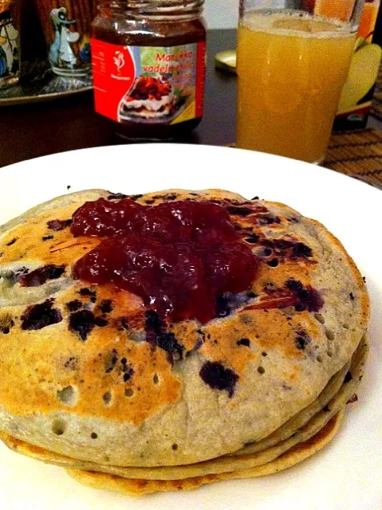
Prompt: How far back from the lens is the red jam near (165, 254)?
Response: ~328mm

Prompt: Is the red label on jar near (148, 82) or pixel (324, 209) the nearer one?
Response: Pixel (324, 209)

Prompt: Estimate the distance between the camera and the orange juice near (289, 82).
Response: ~486mm

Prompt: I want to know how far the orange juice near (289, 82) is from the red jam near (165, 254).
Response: ~204mm

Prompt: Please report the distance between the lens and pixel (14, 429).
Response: ~315mm

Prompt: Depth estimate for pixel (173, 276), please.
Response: ~324mm

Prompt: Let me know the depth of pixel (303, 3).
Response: ~476mm

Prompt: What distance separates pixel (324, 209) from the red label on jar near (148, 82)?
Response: ~144mm

